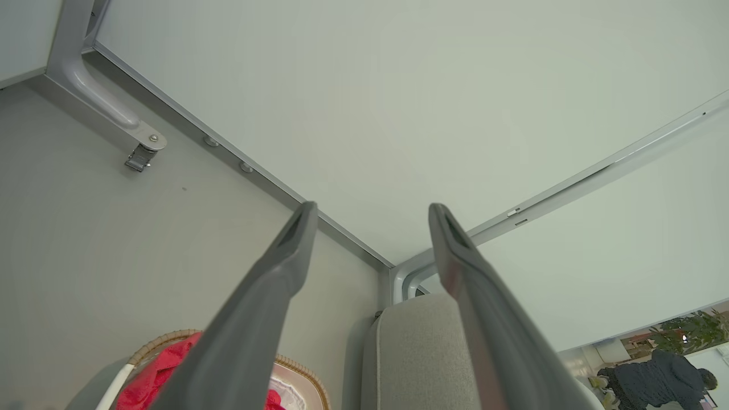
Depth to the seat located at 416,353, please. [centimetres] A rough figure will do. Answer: 58 centimeters
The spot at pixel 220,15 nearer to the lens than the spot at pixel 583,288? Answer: yes
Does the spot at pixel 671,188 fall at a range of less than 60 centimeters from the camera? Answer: no
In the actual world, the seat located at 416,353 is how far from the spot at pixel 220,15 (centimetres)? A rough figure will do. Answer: 78 centimeters
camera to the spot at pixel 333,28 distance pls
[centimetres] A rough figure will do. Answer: 52 centimeters
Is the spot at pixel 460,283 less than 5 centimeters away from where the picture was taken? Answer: no
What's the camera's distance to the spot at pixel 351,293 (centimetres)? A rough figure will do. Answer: 88 centimeters
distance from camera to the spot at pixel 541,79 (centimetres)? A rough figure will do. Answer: 56 centimeters
